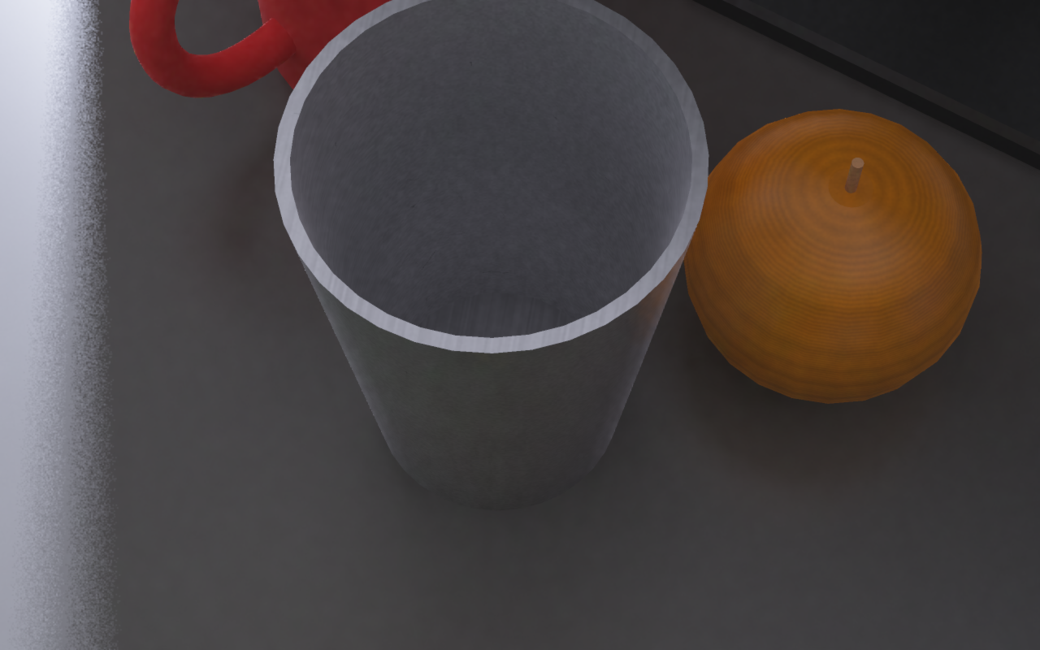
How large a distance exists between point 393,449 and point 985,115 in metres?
0.165

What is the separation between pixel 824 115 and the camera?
441 millimetres

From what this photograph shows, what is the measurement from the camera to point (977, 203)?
0.492 meters

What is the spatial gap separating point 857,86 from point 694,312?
0.250 ft

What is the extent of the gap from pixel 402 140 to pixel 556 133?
32 millimetres

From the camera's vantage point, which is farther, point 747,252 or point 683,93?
point 747,252

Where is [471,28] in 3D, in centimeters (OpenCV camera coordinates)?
(-0.9, -5.8, 39.8)

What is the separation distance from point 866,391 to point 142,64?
0.175 meters

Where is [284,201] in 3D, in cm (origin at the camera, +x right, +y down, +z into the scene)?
(-4.3, -2.2, 37.0)

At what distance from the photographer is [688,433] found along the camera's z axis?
465 mm

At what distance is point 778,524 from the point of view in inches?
17.91

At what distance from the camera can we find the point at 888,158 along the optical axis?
429mm

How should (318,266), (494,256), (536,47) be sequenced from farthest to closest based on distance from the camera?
1. (494,256)
2. (536,47)
3. (318,266)

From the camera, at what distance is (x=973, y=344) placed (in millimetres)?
475

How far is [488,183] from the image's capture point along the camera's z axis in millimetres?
441

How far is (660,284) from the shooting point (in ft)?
1.195

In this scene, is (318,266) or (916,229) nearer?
(318,266)

